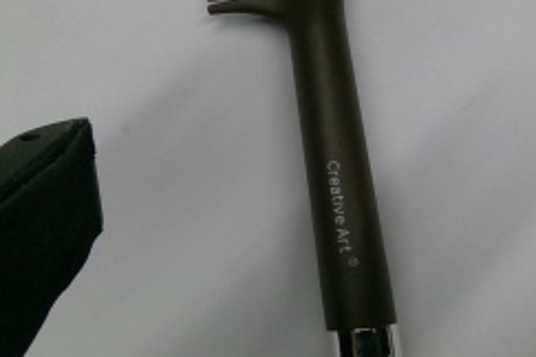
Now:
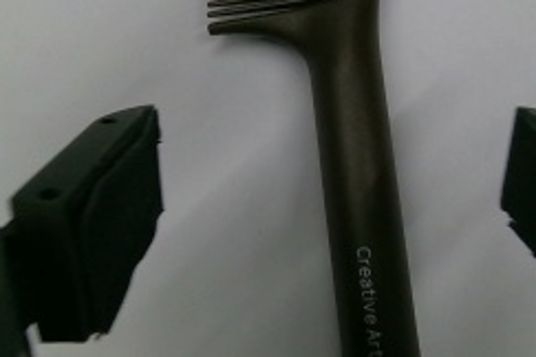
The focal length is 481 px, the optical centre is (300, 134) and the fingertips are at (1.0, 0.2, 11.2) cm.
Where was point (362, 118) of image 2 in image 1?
[334, 85]
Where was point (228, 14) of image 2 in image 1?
out of view
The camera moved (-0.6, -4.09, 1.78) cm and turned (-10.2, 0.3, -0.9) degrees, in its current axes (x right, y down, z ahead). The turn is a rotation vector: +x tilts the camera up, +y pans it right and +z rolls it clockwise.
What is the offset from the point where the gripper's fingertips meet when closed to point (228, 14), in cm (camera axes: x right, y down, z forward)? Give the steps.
In image 1: out of view, so can't triangulate
Estimated depth ≈ 13.3 cm
Right of the camera = (x − centre x) × depth / focal length = (228 − 300) × 13.3 / 481 = -2.0 cm
Down from the camera = (y − centre y) × depth / focal length = (14 − 134) × 13.3 / 481 = -3.3 cm
Offset = (right, down, depth) − fingertips = (-2.0, -3.3, 13.3) − (1.0, 0.2, 11.2) = (-3.0, -3.5, 2.1) cm
Between the fingers? no
